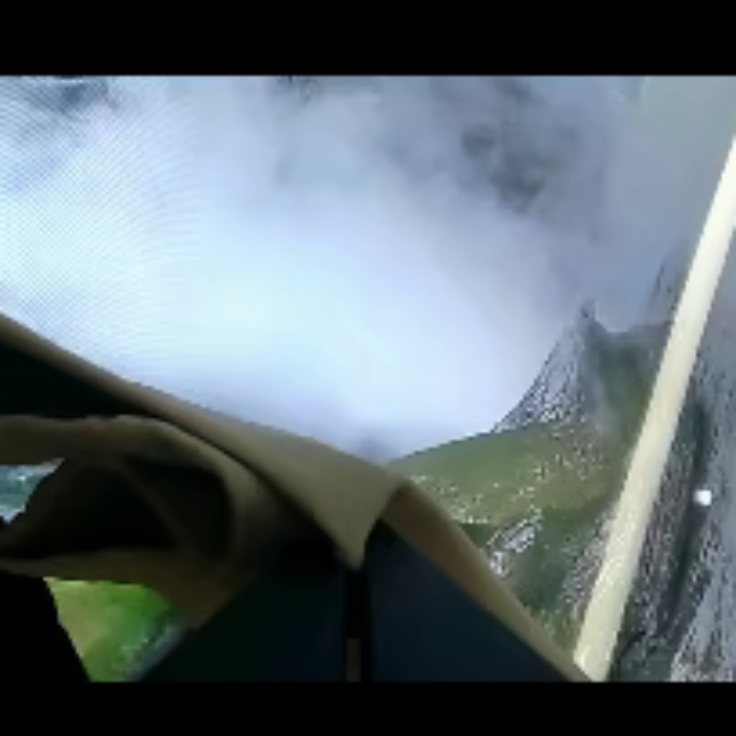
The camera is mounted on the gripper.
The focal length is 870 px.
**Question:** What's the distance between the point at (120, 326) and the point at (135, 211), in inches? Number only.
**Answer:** 1.7

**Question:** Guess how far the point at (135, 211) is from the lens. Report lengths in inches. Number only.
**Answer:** 12.6

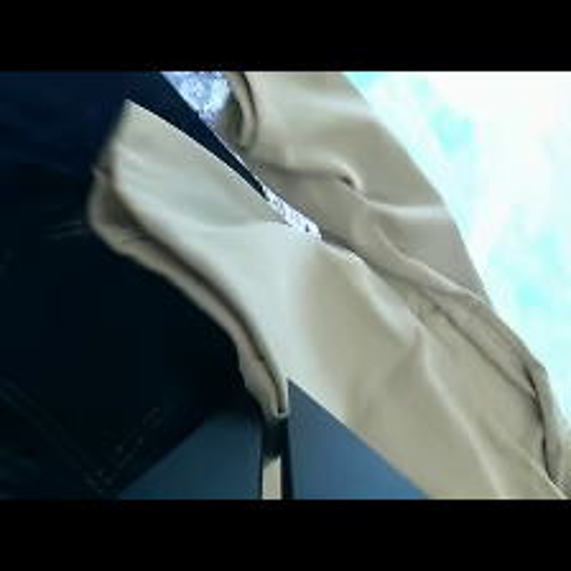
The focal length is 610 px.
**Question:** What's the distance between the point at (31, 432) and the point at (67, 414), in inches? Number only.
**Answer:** 0.8

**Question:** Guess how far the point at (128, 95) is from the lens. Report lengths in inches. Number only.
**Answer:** 13.8

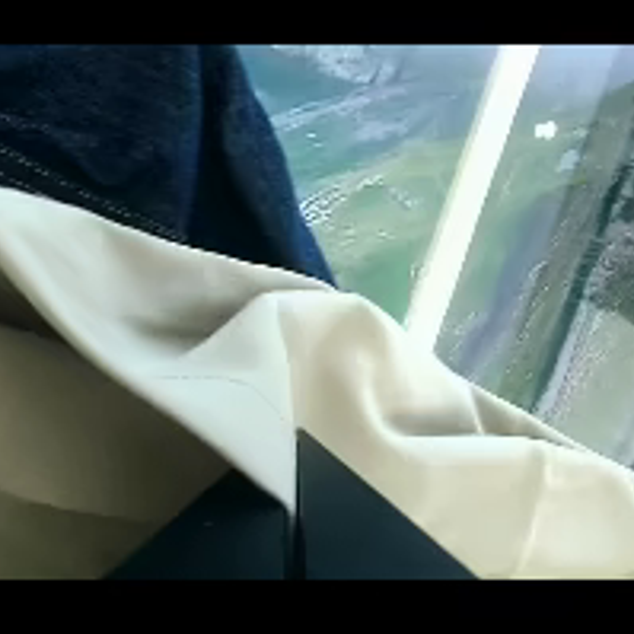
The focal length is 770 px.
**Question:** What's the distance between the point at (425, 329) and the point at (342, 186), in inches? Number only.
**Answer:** 3.0

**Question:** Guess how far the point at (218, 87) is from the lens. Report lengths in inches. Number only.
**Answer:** 10.1

